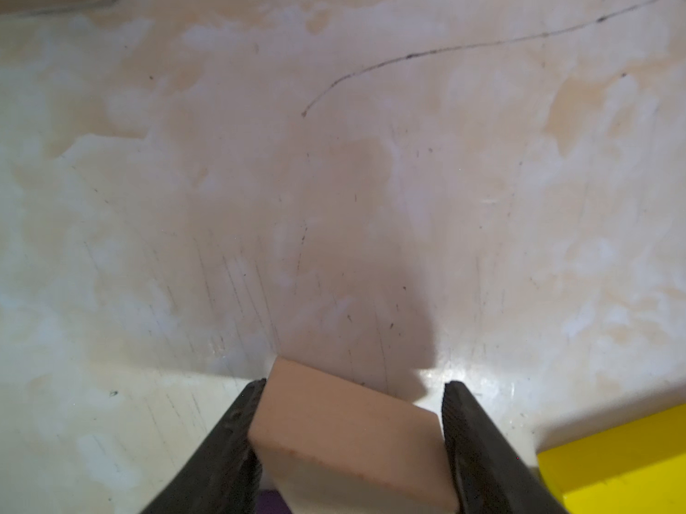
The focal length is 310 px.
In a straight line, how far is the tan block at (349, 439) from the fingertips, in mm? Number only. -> 19
